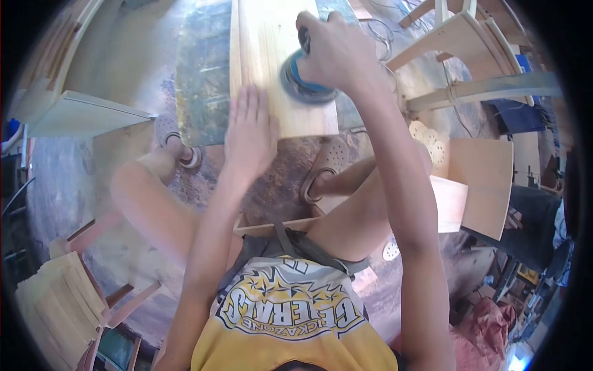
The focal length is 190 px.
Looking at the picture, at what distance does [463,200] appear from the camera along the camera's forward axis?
1.715 ft

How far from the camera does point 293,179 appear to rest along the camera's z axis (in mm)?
730

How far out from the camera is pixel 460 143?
0.61 m

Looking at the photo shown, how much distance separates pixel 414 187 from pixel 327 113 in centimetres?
21.3

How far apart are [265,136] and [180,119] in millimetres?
201

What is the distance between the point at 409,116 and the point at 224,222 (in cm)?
88.8

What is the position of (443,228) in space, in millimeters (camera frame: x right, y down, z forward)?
(594, 128, 545)

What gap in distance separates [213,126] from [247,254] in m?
0.30

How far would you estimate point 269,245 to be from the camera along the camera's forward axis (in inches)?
18.70

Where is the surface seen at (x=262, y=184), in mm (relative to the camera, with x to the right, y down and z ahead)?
(-99, -39, 724)

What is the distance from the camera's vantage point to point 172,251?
0.938ft

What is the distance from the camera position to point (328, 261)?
41.4 cm

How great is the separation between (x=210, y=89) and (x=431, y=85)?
109.4 centimetres

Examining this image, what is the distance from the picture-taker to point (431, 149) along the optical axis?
1.962ft

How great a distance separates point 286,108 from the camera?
1.053 feet

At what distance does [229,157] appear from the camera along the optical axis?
0.29 m

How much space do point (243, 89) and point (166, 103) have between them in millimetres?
553

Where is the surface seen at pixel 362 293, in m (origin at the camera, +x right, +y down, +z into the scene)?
(0.395, 0.526, 0.867)
